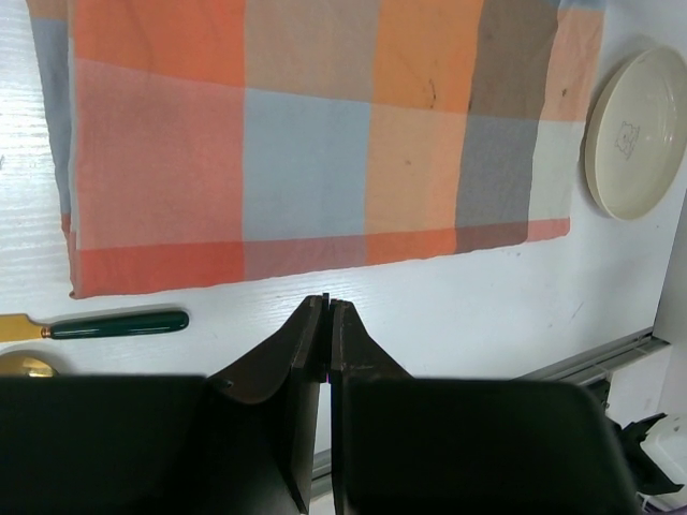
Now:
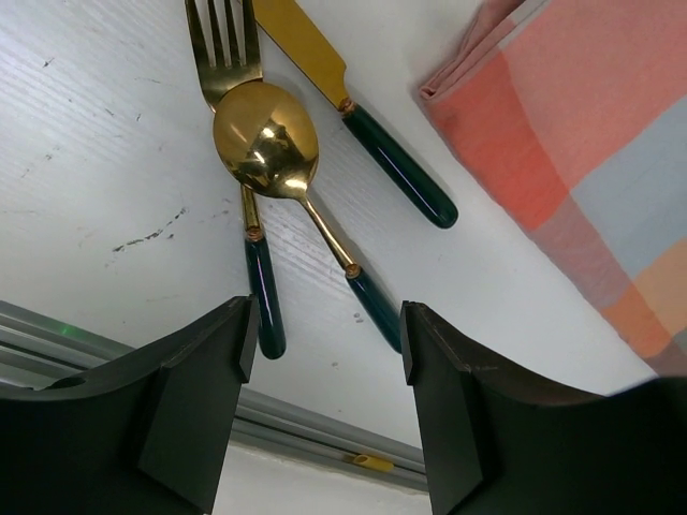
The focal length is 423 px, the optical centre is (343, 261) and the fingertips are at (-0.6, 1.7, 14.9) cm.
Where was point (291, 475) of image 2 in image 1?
out of view
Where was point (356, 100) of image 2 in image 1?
[50, 321]
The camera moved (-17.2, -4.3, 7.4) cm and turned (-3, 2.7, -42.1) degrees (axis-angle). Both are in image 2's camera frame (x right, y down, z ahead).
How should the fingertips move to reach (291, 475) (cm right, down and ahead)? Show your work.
In image 1: out of view, so can't triangulate
Depth by eye ≈ 32.6 cm
Right of the camera ≈ -4.1 cm
Down from the camera ≈ 16.7 cm
From the fingertips = (right, down, depth) - fingertips = (-4.1, 16.7, 32.6) - (-0.6, 1.7, 14.9) = (-3.5, 15.0, 17.7) cm
Between the fingers? no
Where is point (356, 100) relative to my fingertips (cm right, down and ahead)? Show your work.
In image 1: (50, 321)
Lens distortion: small
Corrected for the turn = (50, 321) rotated by (3, -2.7, 42.1) degrees = (64, 75)
Shift in x = 64 - 356 = -292 px
Pixels from centre = 64 - 343 = -279 px
Depth = (focal length × move right - pixels from centre × move ahead) / shift = (423 × (-17.2) - (-279) × 7.4) / (-292) = (-7275.6 - (-2064.6)) / (-292) = -5211 / (-292) = 17.8 cm
Right of the camera = (x - centre x) × depth / focal length = (356 - 343) × 17.8 / 423 = 0.5 cm
Down from the camera = (y - centre y) × depth / focal length = (100 - 261) × 17.8 / 423 = -6.8 cm
From the fingertips = (right, down, depth) - fingertips = (0.5, -6.8, 17.8) - (-0.6, 1.7, 14.9) = (1.1, -8.5, 2.9) cm
Between the fingers? no
